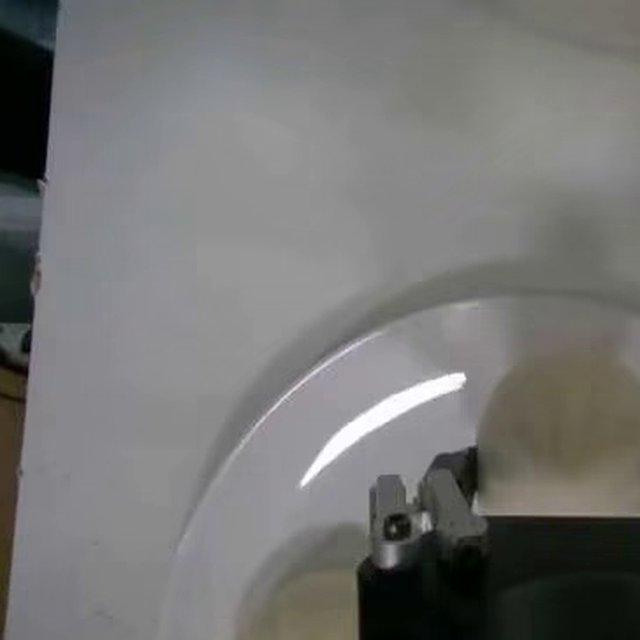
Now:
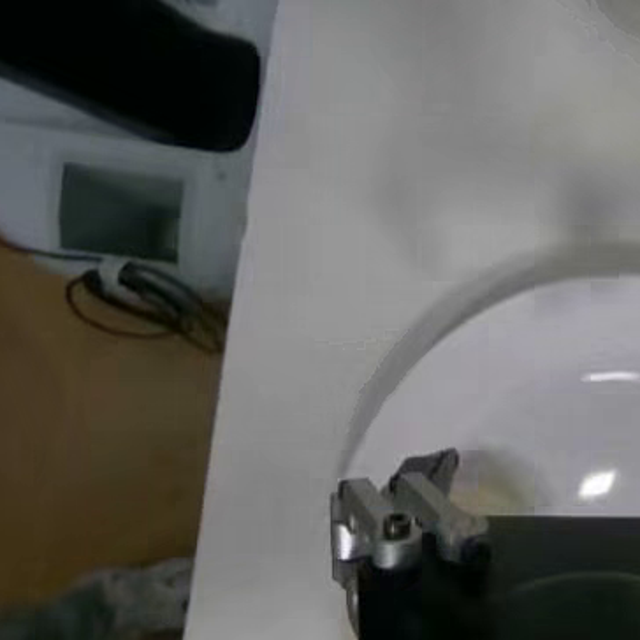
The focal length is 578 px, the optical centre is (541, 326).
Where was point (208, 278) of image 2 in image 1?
hidden
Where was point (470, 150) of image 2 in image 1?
[311, 167]
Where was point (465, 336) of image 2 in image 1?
[314, 390]
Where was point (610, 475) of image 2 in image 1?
hidden
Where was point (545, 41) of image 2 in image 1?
[390, 32]
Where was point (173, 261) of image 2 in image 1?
hidden
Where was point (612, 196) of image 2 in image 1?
[485, 204]
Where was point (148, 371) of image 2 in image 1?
hidden
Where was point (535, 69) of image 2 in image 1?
[380, 66]
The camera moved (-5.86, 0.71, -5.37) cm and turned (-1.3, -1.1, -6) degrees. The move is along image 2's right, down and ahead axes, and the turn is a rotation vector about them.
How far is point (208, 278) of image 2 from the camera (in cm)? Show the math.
Same point in image 1: hidden, so can't triangulate
Estimated depth ≈ 83.2 cm
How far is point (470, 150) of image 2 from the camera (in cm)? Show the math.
Same point in image 1: (311, 167)
Lens distortion: small
Corrected for the turn = (311, 167) rotated by (1.3, 1.1, 6) degrees = (341, 131)
Parallax in x = 341 - 470 = -129 px
Pixels from centre = 341 - 541 = -200 px
Depth = (focal length * move right - pixels from centre * move ahead) / parallax = (578 * (-5.86) - (-200) * (-5.37)) / (-129) = (-3387.08 - 1074) / (-129) = -4461.08 / (-129) = 34.6 cm
